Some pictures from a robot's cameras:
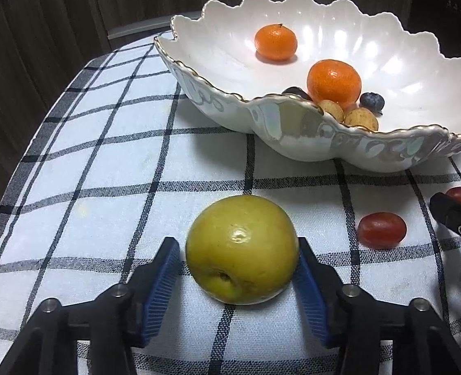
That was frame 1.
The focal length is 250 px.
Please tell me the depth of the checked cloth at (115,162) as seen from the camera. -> 17 cm.
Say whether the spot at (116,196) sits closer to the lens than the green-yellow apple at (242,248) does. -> Nope.
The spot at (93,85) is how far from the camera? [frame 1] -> 25 cm.
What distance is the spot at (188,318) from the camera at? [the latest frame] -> 11 cm.
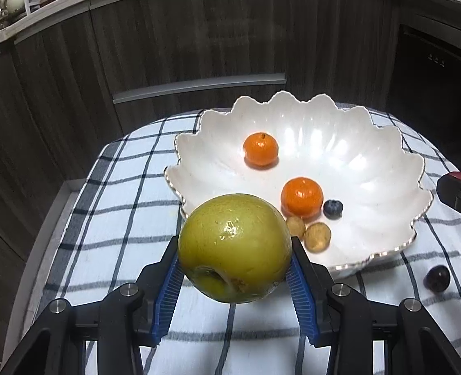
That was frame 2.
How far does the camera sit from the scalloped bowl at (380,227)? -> 22 cm.
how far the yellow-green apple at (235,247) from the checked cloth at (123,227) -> 23 cm.
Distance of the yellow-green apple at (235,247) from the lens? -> 9 cm.
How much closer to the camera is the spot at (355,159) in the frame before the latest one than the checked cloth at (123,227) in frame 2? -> 16 cm.
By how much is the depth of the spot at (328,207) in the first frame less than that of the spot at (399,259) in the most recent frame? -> 7 cm.
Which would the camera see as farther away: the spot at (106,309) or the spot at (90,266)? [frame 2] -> The spot at (90,266).
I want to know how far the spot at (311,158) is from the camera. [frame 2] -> 33 cm.
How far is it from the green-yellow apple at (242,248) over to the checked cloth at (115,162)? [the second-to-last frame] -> 13 cm.
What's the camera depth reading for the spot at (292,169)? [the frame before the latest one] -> 16 cm.
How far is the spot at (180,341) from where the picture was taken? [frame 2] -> 18 cm.
